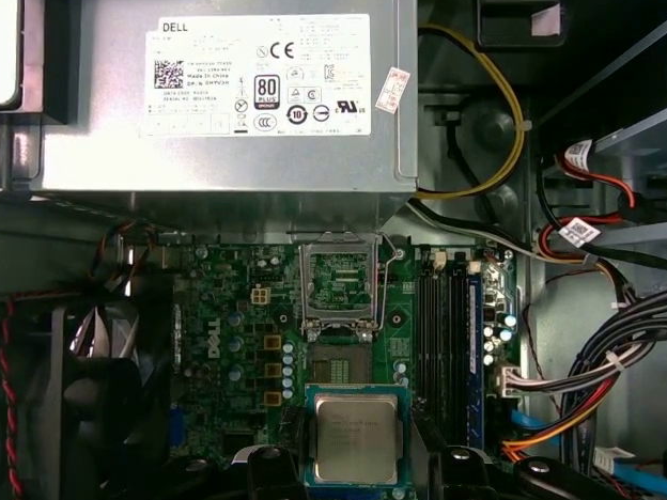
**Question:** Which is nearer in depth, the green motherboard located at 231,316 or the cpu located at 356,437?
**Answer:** cpu

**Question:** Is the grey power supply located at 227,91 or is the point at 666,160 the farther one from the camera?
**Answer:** point at 666,160

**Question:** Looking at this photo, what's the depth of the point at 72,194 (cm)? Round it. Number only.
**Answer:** 15

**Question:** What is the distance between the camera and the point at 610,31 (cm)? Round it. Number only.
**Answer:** 20

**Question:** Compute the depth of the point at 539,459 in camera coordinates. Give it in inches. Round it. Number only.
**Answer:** 4

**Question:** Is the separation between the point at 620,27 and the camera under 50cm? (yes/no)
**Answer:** yes

